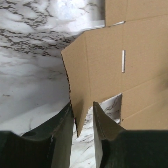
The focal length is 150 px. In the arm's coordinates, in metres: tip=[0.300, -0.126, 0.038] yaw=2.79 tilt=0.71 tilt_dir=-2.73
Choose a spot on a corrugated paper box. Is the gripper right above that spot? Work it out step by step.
Corrugated paper box: pixel (158, 52)
Spot straight below the gripper: (74, 97)
Error right in the picture: about 0.134 m
Error up in the picture: about 0.035 m
Picture right, in the arm's axes = (cos(yaw), sin(yaw)) = (cos(2.79), sin(2.79)) = (-0.939, 0.344)
Picture up, in the arm's axes = (-sin(yaw), cos(yaw)) = (-0.344, -0.939)
Move = error right * picture right + error up * picture up = 0.134 * (-0.939, 0.344) + 0.035 * (-0.344, -0.939) = (-0.138, 0.013) m
Target = tip + move = (0.300, -0.126) + (-0.138, 0.013) = (0.162, -0.113) m
Length of the move = sqrt((-0.138)^2 + 0.013^2) = 0.139 m
Lined up (within 0.02 m)? 0.139 >= 0.02, so no
